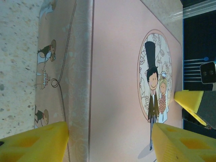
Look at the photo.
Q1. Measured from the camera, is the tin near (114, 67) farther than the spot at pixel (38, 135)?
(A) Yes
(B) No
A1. A

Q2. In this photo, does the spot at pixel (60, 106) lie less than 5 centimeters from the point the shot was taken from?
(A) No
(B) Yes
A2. A

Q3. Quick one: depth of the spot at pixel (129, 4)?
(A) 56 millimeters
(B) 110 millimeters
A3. B

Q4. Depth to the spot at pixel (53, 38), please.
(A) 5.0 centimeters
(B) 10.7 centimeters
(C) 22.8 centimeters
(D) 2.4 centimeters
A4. B

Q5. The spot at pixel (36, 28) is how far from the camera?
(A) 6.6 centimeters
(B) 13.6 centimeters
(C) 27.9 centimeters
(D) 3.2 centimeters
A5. B

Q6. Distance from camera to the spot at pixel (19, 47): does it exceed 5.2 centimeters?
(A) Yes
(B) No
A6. A

